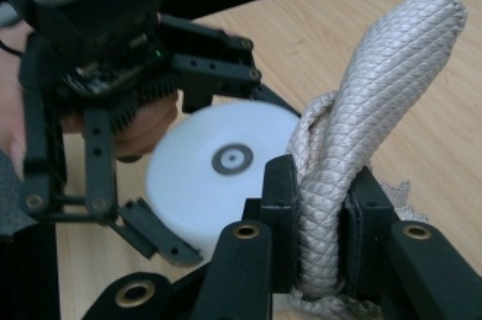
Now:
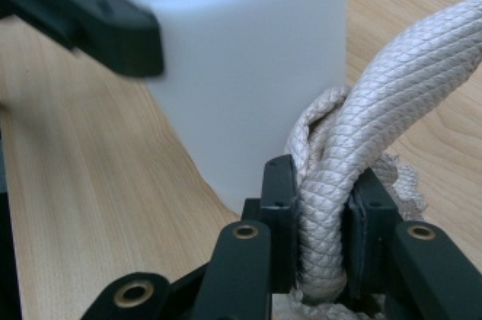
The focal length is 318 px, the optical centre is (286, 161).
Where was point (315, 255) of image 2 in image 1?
moved
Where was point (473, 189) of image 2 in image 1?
hidden
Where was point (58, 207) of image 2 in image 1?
[98, 271]
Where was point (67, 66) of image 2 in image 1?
hidden
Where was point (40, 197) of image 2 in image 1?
[82, 257]
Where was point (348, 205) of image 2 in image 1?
on the gripper
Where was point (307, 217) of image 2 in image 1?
moved
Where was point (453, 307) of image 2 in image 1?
on the gripper
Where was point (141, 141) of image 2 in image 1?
hidden
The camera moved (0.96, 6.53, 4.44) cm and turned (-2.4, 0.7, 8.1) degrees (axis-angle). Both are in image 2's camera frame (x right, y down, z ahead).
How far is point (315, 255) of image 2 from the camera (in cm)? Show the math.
In image 1: it moved, so can't triangulate
Depth ≈ 8.2 cm
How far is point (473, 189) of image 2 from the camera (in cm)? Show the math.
In image 1: hidden, so can't triangulate
Depth ≈ 16.5 cm
